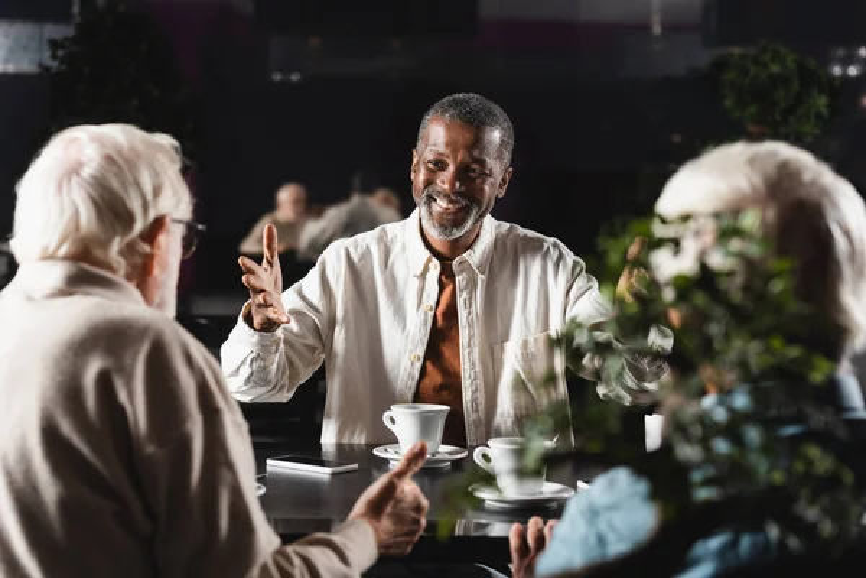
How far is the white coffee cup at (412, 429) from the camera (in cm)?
234.4
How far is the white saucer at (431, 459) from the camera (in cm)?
239.6
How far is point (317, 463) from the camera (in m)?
2.32
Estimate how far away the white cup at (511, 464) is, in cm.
203.3
